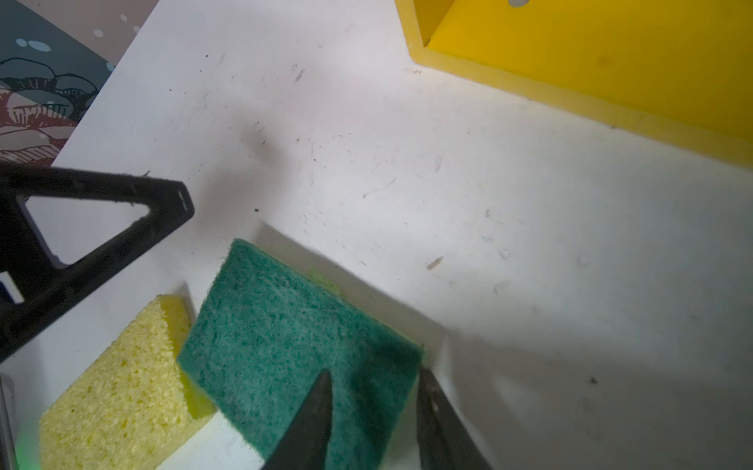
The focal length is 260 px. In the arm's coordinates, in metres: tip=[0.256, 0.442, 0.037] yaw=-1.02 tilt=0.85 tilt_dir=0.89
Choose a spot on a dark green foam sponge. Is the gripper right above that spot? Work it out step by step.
Dark green foam sponge: at (273, 330)
Where the gripper would land: (382, 379)
Gap right in the picture ≈ -0.055 m
Gap up in the picture ≈ 0.016 m
Picture right, in the arm's axes = (cos(yaw), sin(yaw)) = (cos(-1.02), sin(-1.02)) = (0.523, -0.852)
Picture up, in the arm's axes = (-sin(yaw), cos(yaw)) = (0.852, 0.523)
Move = gap right × picture right + gap up × picture up = -0.055 × (0.523, -0.852) + 0.016 × (0.852, 0.523) = (-0.015, 0.055) m
New position = tip + move = (0.256, 0.442) + (-0.015, 0.055) = (0.241, 0.497) m
Length of the move = √((-0.015)² + 0.055²) = 0.057 m
Lined up (within 0.02 m)? 0.057 ≥ 0.02, so no
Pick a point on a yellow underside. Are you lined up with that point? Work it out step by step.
Yellow underside: at (647, 65)
Where the gripper would land: (382, 379)
Gap right in the picture ≈ 0.107 m
Gap up in the picture ≈ 0.107 m
Picture right, in the arm's axes = (cos(yaw), sin(yaw)) = (cos(-1.02), sin(-1.02)) = (0.523, -0.852)
Picture up, in the arm's axes = (-sin(yaw), cos(yaw)) = (0.852, 0.523)
Move = gap right × picture right + gap up × picture up = 0.107 × (0.523, -0.852) + 0.107 × (0.852, 0.523) = (0.147, -0.035) m
New position = tip + move = (0.256, 0.442) + (0.147, -0.035) = (0.403, 0.407) m
Length of the move = √(0.147² + (-0.035)²) = 0.151 m
Lined up (within 0.02 m)? 0.151 ≥ 0.02, so no
